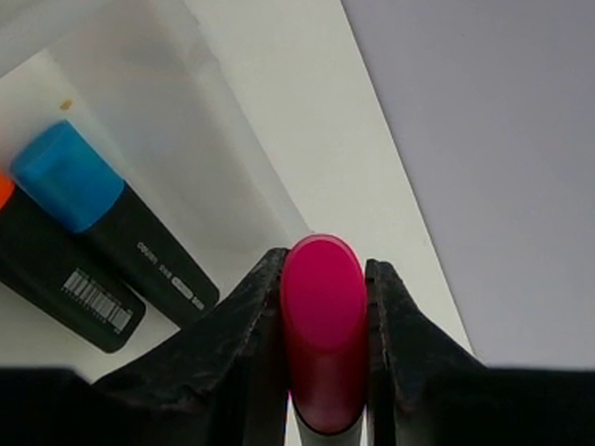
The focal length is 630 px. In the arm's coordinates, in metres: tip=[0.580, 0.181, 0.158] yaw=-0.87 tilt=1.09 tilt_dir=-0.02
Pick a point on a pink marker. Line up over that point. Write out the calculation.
Pink marker: pixel (321, 275)
Where the gripper would land: (84, 216)
Gap right in the picture ≈ -0.031 m, ignoring height (the point only appears right of the landing spot because of the viewpoint)
Gap up in the picture ≈ 0.009 m, ignoring height (the point only appears below the landing spot because of the viewpoint)
Picture right, in the arm's axes = (cos(yaw), sin(yaw)) = (cos(-0.87), sin(-0.87)) = (0.645, -0.764)
Picture up, in the arm's axes = (-sin(yaw), cos(yaw)) = (0.764, 0.645)
Move = gap right × picture right + gap up × picture up = -0.031 × (0.645, -0.764) + 0.009 × (0.764, 0.645) = (-0.013, 0.029) m
Goal = tip + move = (0.580, 0.181) + (-0.013, 0.029) = (0.567, 0.210) m
Distance to move = √((-0.013)² + 0.029²) = 0.032 m
Lined up already (within 0.02 m)? 0.032 ≥ 0.02, so no
